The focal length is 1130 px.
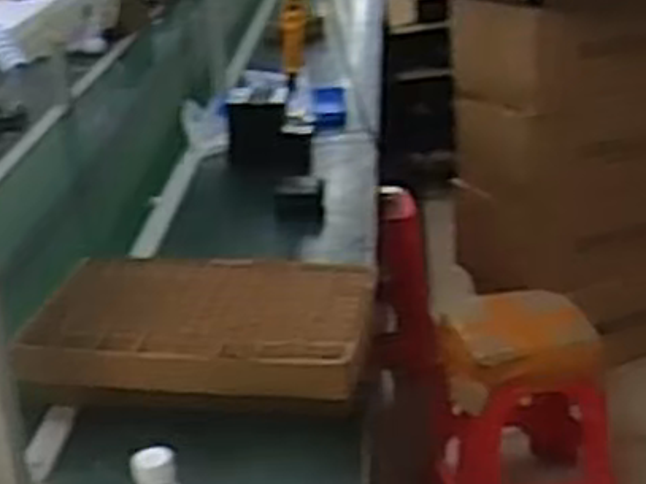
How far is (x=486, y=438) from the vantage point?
2.468 meters

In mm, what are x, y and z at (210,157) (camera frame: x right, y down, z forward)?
(-265, -196, 2649)

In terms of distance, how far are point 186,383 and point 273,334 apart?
137mm

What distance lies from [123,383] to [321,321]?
0.281 metres

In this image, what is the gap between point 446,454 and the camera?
262.0 cm

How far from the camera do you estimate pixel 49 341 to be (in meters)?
1.461

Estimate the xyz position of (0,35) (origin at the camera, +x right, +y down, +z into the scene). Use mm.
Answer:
(-410, -263, 1428)

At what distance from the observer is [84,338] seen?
1.472 meters

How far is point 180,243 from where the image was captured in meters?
2.675

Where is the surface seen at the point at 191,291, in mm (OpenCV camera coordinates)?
(-187, 70, 1592)

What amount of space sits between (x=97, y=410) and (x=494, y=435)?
43.87 inches

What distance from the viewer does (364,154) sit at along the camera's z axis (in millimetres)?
2747

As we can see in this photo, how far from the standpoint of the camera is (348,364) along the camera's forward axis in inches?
57.07

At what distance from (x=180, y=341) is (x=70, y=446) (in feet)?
0.663

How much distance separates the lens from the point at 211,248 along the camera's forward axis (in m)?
2.666

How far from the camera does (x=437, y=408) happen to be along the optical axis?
8.832 feet

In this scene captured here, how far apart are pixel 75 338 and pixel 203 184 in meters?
1.204
